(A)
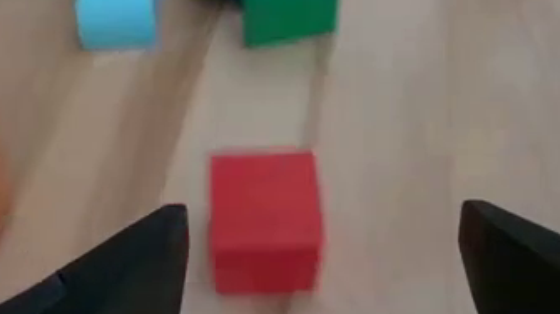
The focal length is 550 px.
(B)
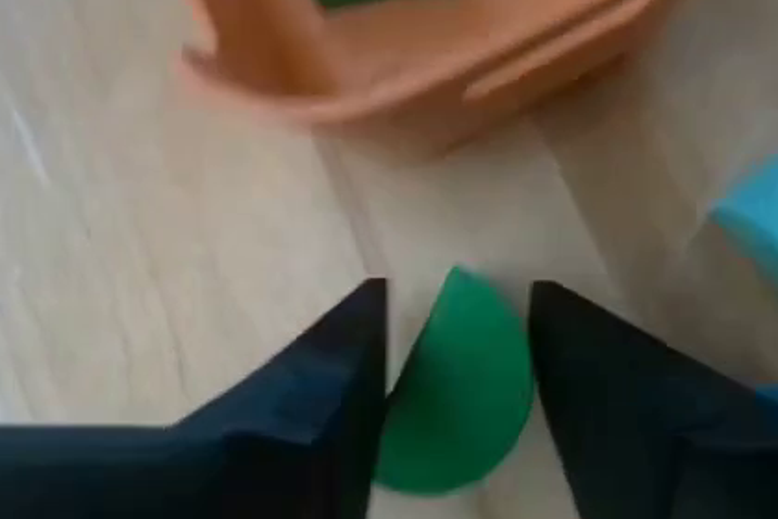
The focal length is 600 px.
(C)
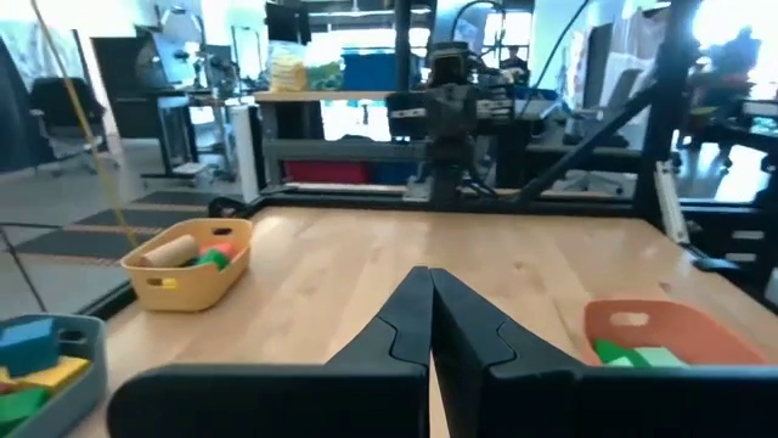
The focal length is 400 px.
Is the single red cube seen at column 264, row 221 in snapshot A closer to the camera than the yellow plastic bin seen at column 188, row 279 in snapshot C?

yes

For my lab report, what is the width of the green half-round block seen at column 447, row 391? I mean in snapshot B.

~2.2 cm

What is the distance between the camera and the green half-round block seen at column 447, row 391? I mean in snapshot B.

~10.0 cm

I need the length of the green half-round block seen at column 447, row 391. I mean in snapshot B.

~3.6 cm

